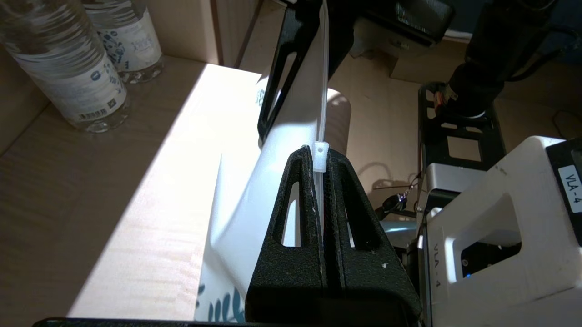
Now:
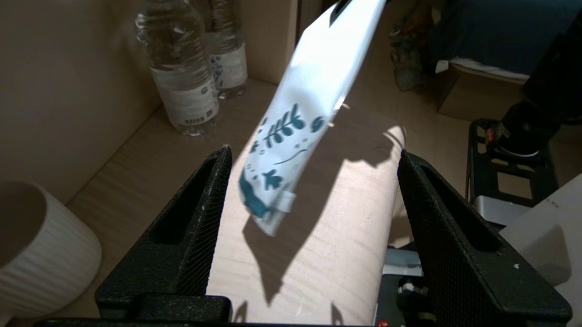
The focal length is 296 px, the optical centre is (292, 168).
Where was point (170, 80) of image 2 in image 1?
[43, 67]
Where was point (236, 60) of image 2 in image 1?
[139, 34]
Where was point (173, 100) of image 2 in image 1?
[56, 92]
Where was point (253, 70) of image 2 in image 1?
[168, 45]
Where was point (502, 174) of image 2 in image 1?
[452, 138]
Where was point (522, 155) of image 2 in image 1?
[470, 117]
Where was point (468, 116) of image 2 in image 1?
[419, 78]
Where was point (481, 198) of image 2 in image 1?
[433, 166]
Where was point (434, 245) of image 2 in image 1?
on the gripper
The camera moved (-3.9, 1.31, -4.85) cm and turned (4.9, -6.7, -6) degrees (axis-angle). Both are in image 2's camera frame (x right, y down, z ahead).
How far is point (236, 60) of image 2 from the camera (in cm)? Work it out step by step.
Same point in image 1: (139, 34)
Lens distortion: small
Without the rotation = (139, 34) rotated by (-4.9, 6.7, 6) degrees = (197, 57)
Disparity in x = 197 - 236 = -39 px
Pixels from centre = 197 - 292 = -95 px
Depth = (focal length · move right - pixels from centre · move ahead) / disparity = (296 · (-3.9) - (-95) · (-4.85)) / (-39) = (-1154.4 - 460.75) / (-39) = -1615.15 / (-39) = 41.4 cm
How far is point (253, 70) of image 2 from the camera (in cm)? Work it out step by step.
Same point in image 1: (168, 45)
Lens distortion: small
Without the rotation = (168, 45) rotated by (-4.9, 6.7, 6) degrees = (221, 68)
Disparity in x = 221 - 253 = -32 px
Pixels from centre = 221 - 292 = -71 px
Depth = (focal length · move right - pixels from centre · move ahead) / disparity = (296 · (-3.9) - (-71) · (-4.85)) / (-32) = (-1154.4 - 344.35) / (-32) = -1498.75 / (-32) = 46.8 cm
